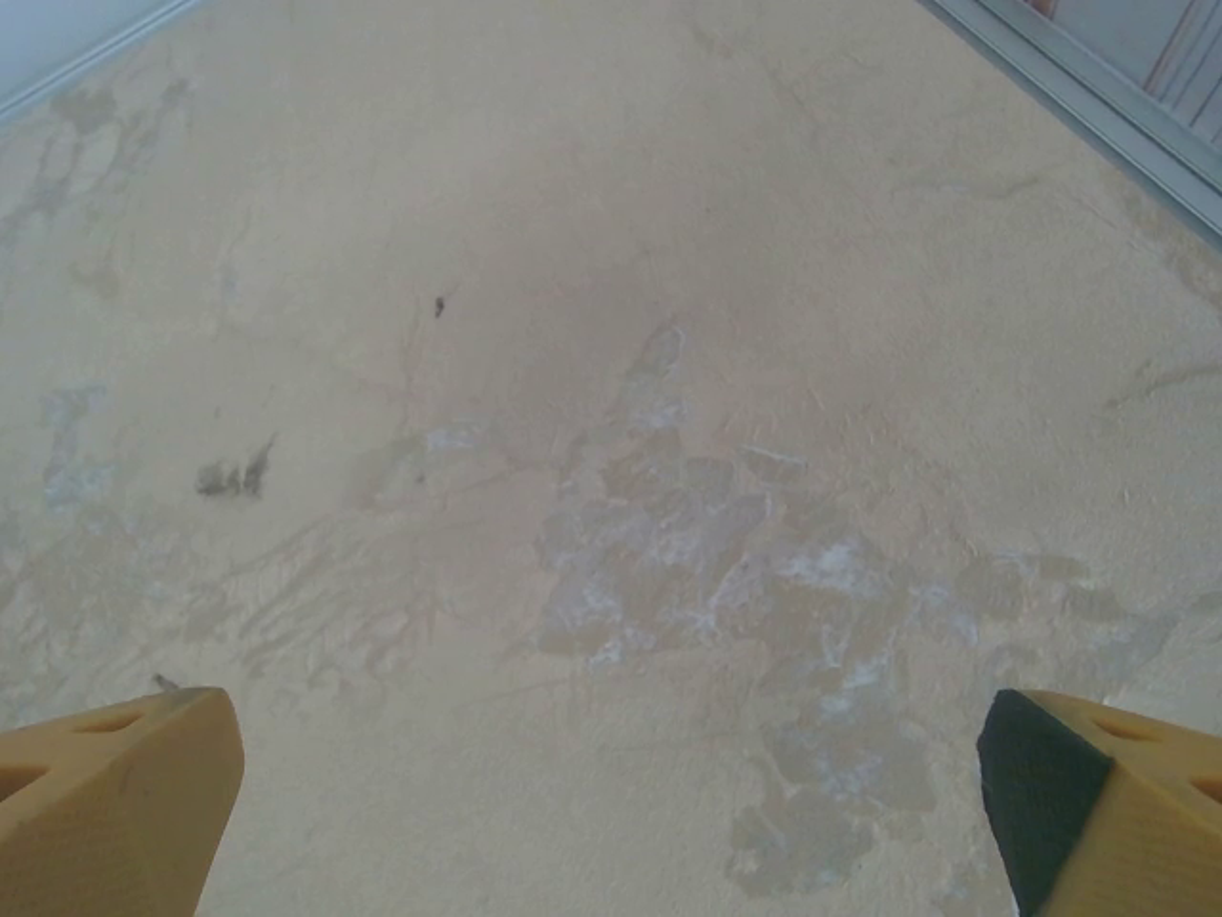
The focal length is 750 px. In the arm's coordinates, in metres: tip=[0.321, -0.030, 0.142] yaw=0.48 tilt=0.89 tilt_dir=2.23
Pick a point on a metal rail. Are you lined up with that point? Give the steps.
Metal rail: at (1089, 98)
Going straight down, the gripper lands at: (713, 752)
Offset right in the image ≈ 0.147 m
Offset up in the image ≈ 0.220 m
Image right, in the arm's axes = (cos(yaw), sin(yaw)) = (cos(0.48), sin(0.48)) = (0.887, 0.462)
Image up, in the arm's axes = (-sin(yaw), cos(yaw)) = (-0.462, 0.887)
Move = offset right * image right + offset up * image up = 0.147 * (0.887, 0.462) + 0.220 * (-0.462, 0.887) = (0.029, 0.263) m
New position = tip + move = (0.321, -0.030) + (0.029, 0.263) = (0.350, 0.233) m
Length of the move = sqrt(0.029^2 + 0.263^2) = 0.265 m
Lined up (within 0.02 m)? 0.265 >= 0.02, so no
